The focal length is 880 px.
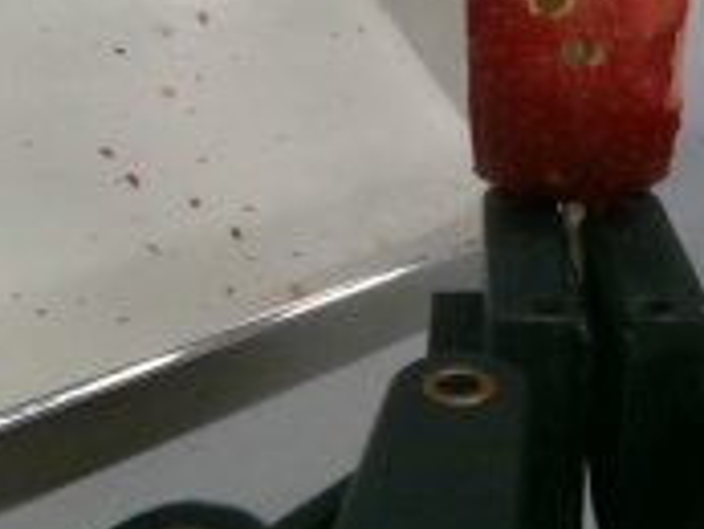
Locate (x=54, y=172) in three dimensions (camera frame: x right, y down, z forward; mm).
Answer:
(-49, -16, 154)

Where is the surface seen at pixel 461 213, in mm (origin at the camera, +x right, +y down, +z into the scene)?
(22, -10, 176)

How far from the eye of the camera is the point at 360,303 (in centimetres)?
16.1

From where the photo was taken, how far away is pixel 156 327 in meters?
0.145

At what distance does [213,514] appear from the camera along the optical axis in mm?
64

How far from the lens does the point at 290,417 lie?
14.6 centimetres

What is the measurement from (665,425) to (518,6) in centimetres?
4.0

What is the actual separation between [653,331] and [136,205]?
105mm

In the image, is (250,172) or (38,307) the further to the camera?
(250,172)

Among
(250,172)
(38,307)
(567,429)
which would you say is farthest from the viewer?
(250,172)

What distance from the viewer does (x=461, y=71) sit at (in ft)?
0.627

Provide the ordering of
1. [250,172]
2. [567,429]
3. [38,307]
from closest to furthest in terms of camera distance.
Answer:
[567,429], [38,307], [250,172]

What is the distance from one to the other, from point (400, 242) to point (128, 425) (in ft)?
0.193

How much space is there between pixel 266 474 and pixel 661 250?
7.9 cm

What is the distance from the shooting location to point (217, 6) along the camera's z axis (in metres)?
0.187

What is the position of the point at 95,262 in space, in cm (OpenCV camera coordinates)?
(-4.0, -0.1, 14.8)

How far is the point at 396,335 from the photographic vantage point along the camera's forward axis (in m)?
0.160

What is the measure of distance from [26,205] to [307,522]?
9.8 centimetres

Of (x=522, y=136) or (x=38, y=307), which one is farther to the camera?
(x=38, y=307)

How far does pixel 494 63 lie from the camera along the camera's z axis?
3.23 inches

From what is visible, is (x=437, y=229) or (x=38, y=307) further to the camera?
(x=437, y=229)

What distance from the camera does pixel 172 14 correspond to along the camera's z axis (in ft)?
0.596
